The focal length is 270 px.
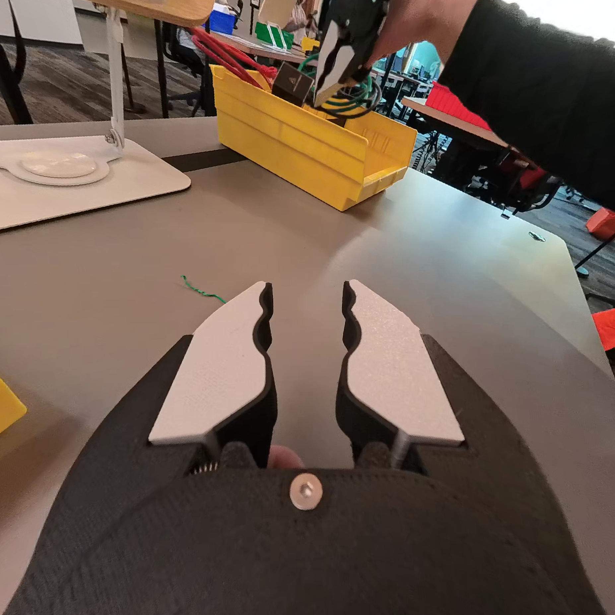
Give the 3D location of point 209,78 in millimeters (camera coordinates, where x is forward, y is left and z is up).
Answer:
(1836, 670, 1578)

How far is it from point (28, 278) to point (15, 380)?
0.288ft

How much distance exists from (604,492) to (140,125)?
697 mm

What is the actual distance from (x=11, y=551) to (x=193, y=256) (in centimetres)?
21.0

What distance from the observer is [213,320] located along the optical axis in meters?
0.098

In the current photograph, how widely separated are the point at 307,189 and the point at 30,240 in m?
0.327

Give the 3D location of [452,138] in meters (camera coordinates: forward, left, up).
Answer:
(1.474, -0.809, 0.937)

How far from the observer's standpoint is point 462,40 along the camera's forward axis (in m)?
0.328

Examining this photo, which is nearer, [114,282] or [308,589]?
[308,589]

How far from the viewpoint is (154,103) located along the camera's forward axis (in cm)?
267.2

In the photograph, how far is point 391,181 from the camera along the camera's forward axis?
1.512ft

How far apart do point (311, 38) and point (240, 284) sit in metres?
3.867

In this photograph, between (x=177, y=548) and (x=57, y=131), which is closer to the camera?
(x=177, y=548)

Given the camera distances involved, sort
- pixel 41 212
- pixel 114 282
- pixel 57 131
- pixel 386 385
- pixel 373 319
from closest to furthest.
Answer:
pixel 386 385
pixel 373 319
pixel 114 282
pixel 41 212
pixel 57 131

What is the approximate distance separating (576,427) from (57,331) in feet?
1.355

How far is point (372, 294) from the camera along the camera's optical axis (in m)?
0.113

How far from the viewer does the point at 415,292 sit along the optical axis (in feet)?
1.017

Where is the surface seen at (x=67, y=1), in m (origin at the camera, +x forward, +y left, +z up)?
(2.955, 2.659, 3.394)

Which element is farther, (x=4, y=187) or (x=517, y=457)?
(x=4, y=187)

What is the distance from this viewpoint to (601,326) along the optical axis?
1.229m

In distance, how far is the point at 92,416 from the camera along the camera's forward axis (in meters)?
0.150

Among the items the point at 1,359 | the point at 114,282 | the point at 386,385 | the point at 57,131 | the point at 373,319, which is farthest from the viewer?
the point at 57,131

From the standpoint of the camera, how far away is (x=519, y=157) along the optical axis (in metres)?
1.392
